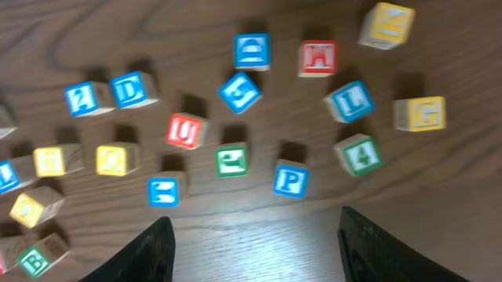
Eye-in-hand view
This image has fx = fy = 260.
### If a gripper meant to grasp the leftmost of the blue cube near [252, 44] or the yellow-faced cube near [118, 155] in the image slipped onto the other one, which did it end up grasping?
the blue cube

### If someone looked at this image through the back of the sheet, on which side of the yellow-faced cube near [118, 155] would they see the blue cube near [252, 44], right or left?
left

